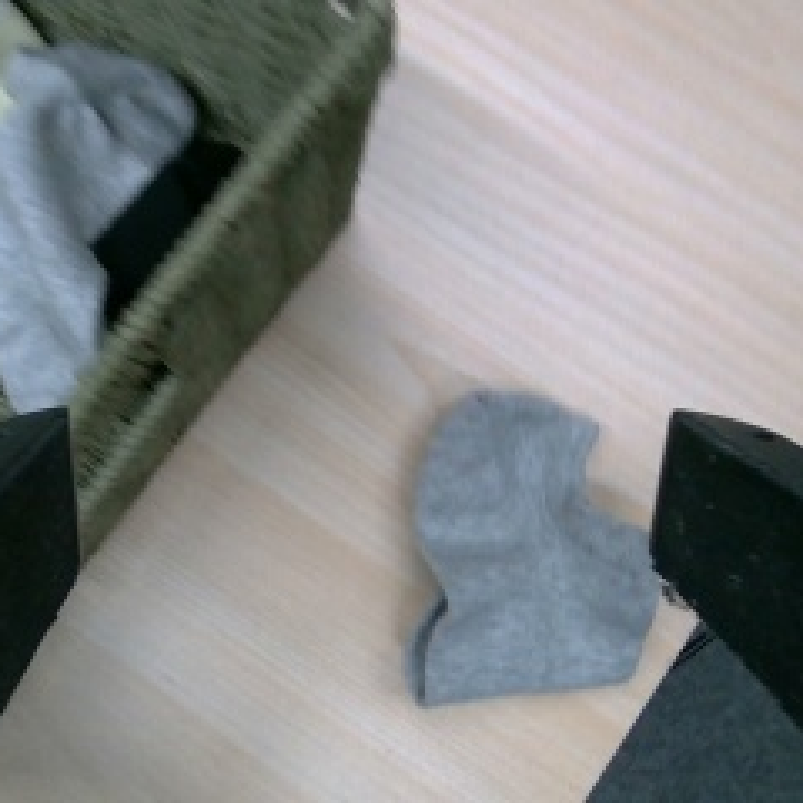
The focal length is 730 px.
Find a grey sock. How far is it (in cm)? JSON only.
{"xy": [537, 620], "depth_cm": 24.7}
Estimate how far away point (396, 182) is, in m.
0.269
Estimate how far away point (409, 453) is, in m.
0.262
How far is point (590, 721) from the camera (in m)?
0.255
